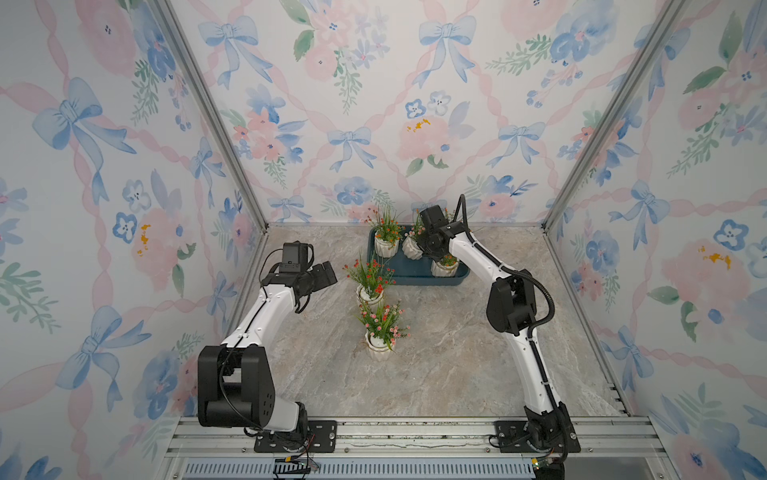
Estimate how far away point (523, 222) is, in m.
1.265
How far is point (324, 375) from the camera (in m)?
0.858
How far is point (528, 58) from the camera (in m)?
0.810
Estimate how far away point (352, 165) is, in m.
1.062
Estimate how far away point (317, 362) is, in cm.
88.1
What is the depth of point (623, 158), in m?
0.883
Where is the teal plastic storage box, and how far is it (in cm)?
(401, 249), 109.6 cm
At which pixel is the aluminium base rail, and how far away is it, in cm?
(613, 437), 77.7 cm
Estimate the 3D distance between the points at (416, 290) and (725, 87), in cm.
86.6
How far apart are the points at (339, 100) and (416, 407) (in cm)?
90.8
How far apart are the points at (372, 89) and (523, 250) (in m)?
0.792
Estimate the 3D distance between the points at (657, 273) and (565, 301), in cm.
28.5
